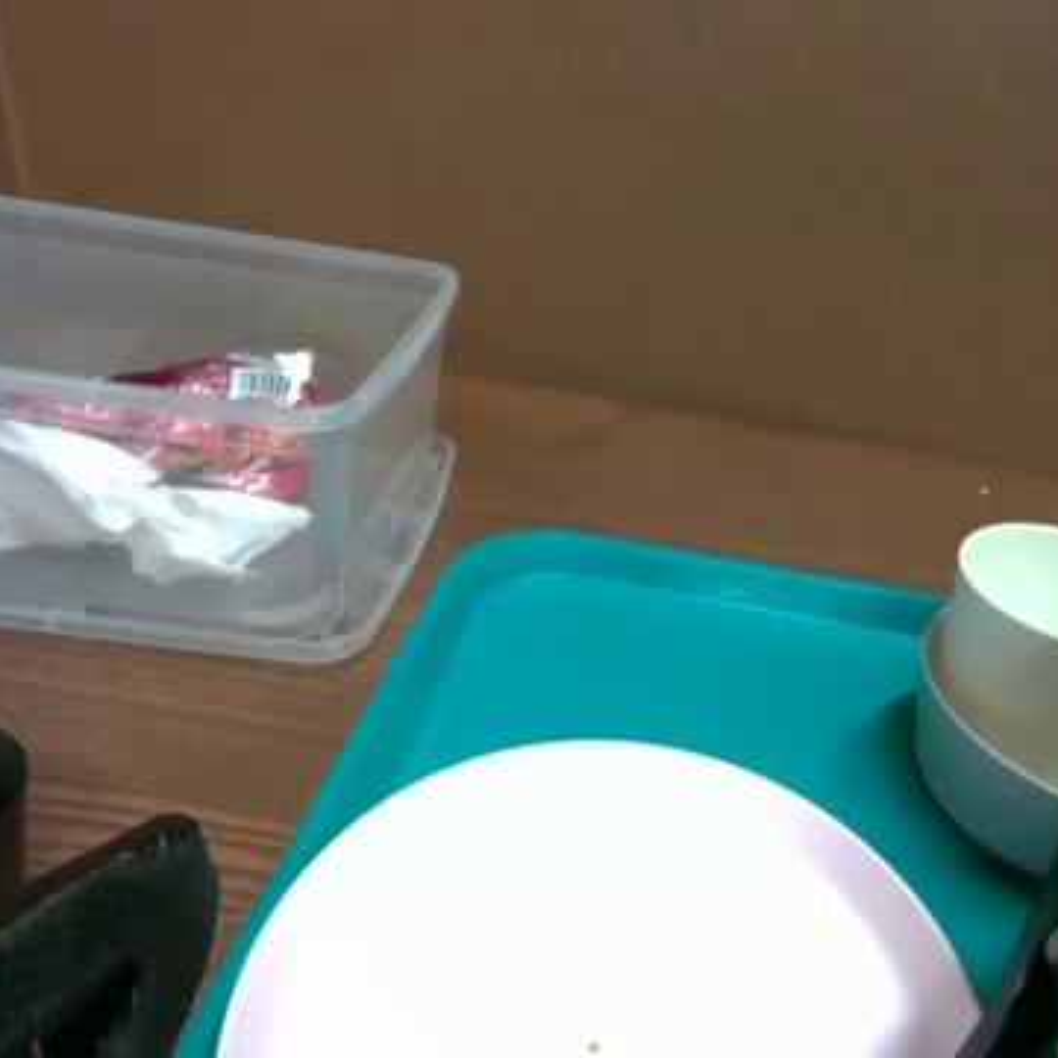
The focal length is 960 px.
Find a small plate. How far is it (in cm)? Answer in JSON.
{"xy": [592, 897], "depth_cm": 27.4}
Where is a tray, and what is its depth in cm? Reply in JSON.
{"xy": [592, 636], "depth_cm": 39.4}
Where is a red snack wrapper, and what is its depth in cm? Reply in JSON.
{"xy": [213, 454], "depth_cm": 32.1}
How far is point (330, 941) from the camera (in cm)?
23.6
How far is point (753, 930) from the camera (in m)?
0.274
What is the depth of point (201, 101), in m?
0.553
